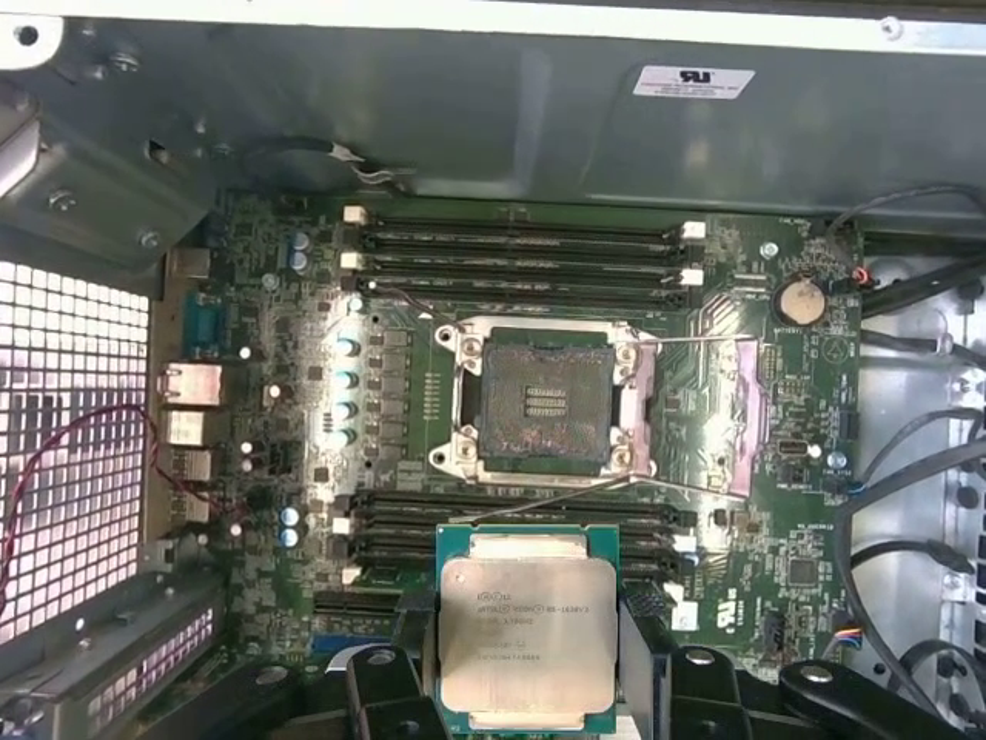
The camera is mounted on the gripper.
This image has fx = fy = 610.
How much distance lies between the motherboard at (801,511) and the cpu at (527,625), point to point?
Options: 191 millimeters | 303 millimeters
191 millimeters
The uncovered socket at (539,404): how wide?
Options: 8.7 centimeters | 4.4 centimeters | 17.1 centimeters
8.7 centimeters
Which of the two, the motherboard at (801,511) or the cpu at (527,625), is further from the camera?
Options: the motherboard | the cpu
the motherboard
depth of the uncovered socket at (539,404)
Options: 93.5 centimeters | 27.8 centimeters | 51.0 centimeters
27.8 centimeters
